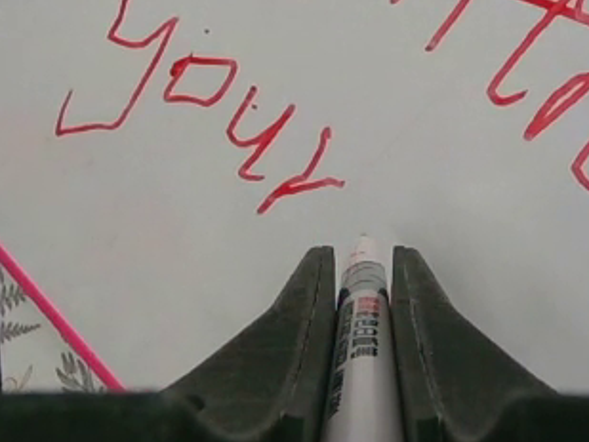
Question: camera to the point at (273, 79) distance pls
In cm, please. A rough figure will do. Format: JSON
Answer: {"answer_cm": 24}

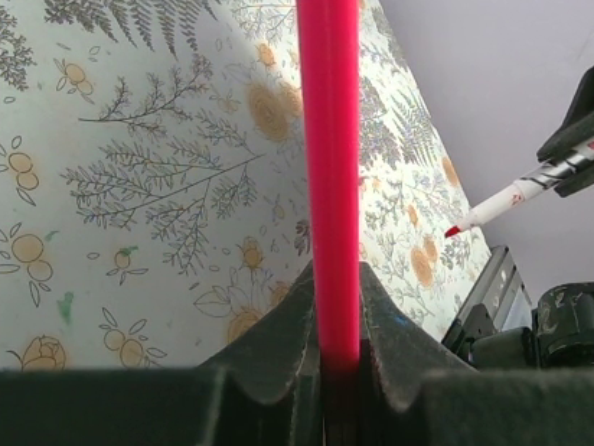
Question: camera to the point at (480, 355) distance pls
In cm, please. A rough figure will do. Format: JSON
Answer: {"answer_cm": 50}

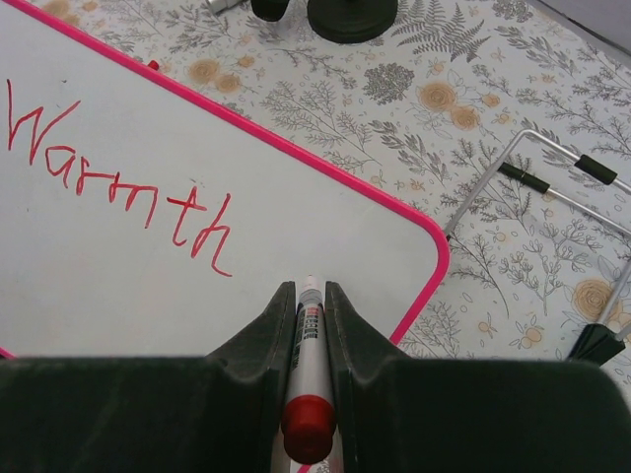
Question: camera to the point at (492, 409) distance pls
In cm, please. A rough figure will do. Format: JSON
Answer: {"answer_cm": 3}

